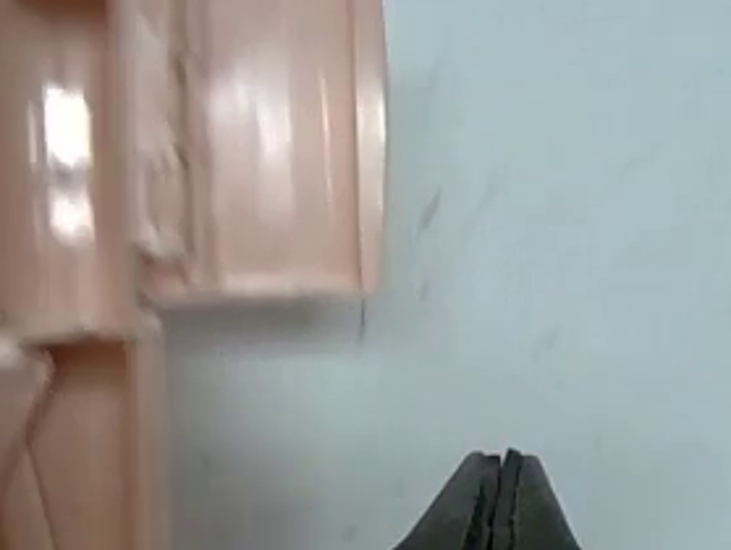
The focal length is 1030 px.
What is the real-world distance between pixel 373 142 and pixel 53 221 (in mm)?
112

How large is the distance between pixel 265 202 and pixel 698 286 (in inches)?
7.75

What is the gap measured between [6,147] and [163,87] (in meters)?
0.096

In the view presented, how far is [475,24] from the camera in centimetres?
37.1

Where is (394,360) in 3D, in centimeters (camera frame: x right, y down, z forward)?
(1.1, 3.0, 35.9)

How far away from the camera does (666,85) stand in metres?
0.383

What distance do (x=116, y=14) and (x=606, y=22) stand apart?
20.4 centimetres

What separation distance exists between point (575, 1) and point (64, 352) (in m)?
0.214

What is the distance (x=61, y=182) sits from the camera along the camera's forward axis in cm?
32.3

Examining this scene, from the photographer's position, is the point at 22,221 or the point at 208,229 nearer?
the point at 208,229

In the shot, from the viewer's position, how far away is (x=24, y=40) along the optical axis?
32.6cm

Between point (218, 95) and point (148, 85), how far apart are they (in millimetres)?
17

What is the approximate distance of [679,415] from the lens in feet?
1.234

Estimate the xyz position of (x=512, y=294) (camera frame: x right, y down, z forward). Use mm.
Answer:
(53, 7, 368)

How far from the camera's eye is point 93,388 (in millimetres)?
330

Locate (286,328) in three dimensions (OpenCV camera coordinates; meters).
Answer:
(-0.025, 0.018, 0.354)

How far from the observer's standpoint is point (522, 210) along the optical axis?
37.0 centimetres

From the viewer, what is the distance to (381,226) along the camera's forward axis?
0.852ft

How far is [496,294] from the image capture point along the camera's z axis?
36.7 cm
